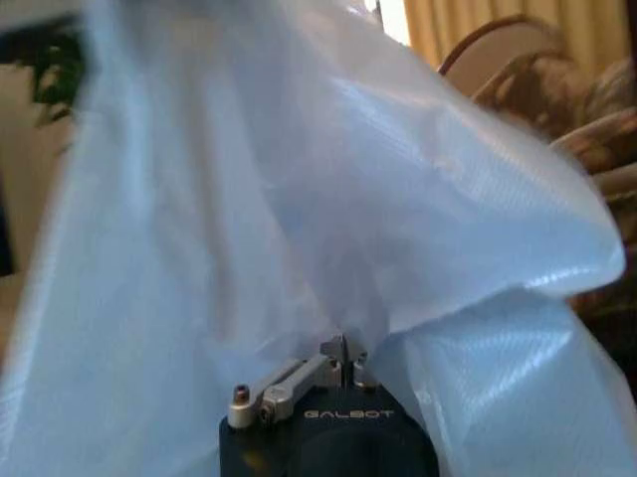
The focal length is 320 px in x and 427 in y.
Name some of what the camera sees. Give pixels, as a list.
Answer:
- film (328,199)

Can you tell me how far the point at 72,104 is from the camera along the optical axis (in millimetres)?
1630

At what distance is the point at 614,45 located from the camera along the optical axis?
213.7 centimetres
